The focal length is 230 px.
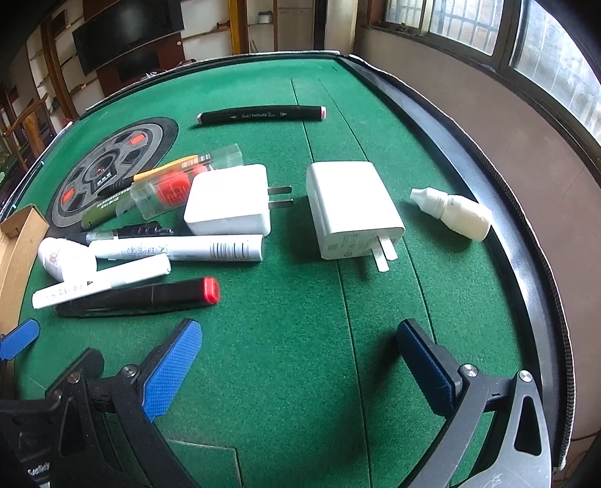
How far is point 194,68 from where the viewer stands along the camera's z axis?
0.402 meters

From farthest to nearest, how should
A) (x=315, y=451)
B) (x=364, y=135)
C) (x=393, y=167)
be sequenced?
(x=364, y=135) > (x=393, y=167) > (x=315, y=451)

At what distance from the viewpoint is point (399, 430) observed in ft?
0.268

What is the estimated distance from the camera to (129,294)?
102 millimetres

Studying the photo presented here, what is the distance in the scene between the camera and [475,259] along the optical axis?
0.432ft

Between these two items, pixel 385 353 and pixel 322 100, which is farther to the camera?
pixel 322 100

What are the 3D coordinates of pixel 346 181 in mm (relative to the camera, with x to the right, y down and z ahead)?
(27, -41, 126)

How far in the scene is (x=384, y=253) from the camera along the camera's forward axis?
119 mm

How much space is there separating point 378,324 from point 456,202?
0.322 feet

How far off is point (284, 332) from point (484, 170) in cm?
25.4

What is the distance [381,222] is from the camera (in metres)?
0.111

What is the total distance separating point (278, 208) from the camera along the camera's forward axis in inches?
5.97

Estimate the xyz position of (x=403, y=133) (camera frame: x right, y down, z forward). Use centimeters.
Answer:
(11.6, -13.3, 21.5)

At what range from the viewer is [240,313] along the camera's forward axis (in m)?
0.116

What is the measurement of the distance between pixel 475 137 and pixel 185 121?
1.045m

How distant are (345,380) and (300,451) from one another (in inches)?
1.70

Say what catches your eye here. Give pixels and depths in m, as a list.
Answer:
- green table (301, 319): 0.114 m

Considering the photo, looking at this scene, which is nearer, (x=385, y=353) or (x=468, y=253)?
(x=385, y=353)
